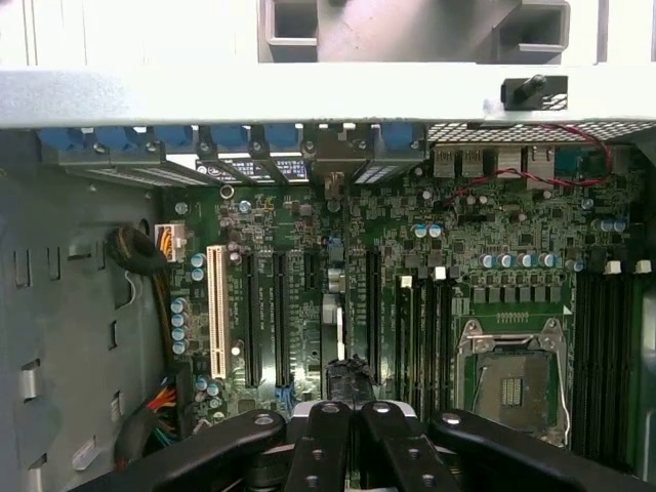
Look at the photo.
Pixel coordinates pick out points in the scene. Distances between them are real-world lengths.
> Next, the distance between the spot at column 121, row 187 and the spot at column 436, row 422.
I'd say 20.0 cm.
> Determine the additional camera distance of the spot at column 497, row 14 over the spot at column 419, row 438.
About 18.1 cm.
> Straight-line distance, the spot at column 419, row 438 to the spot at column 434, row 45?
Close to 26.3 cm.
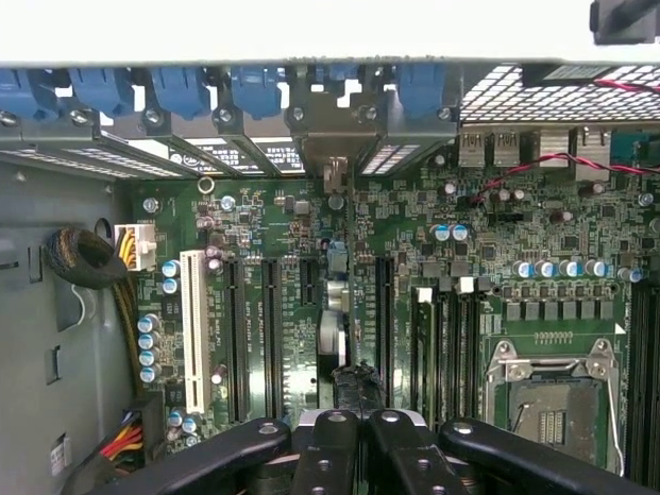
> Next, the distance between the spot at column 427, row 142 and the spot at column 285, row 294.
I'd say 13.0 cm.
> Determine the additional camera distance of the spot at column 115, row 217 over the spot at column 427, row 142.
About 9.5 cm.
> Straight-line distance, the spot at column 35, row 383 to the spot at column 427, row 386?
Close to 18.4 cm.
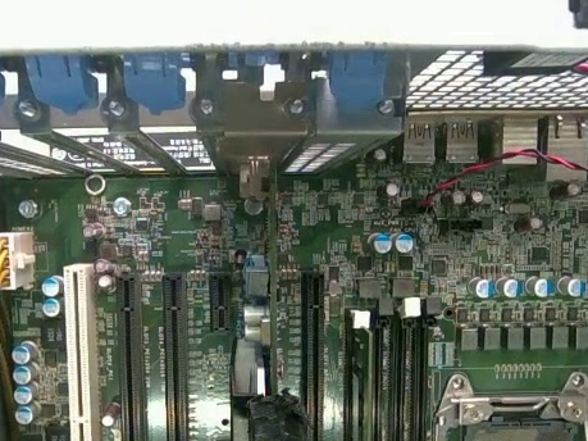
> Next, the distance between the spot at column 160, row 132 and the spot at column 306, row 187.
I'd say 11.1 cm.
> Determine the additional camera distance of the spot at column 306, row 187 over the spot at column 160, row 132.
About 10.4 cm.
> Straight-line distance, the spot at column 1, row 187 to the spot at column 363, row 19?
Close to 19.4 cm.
